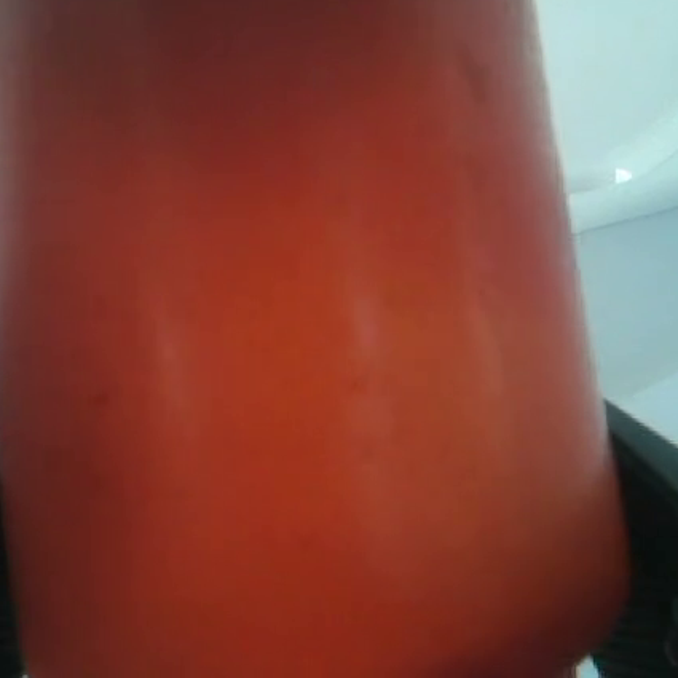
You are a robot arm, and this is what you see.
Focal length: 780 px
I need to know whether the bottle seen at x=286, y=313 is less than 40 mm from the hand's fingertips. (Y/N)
N.
